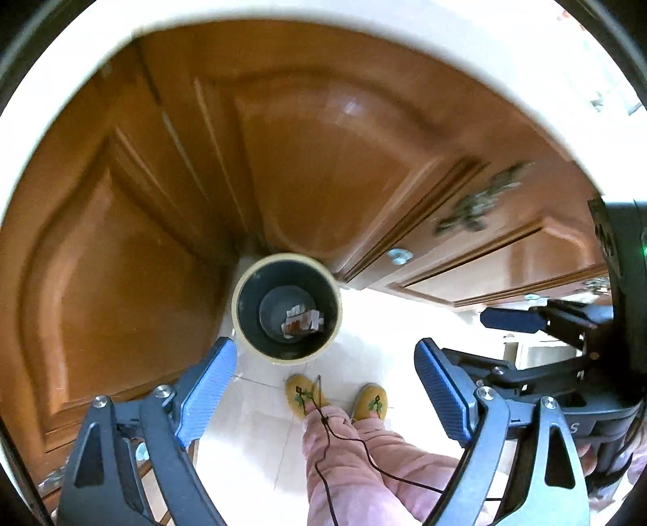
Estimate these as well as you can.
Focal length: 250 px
1. Say the depth of the point at column 378, row 91.
Approximately 135 mm
2. Need depth of the point at column 450, row 130 from the camera.
Approximately 146 mm
3. I want to know how far the point at column 165, row 440 is from the camera.
Approximately 49 mm
4. In this picture, how far from the camera is the point at column 115, row 277?
Approximately 191 mm
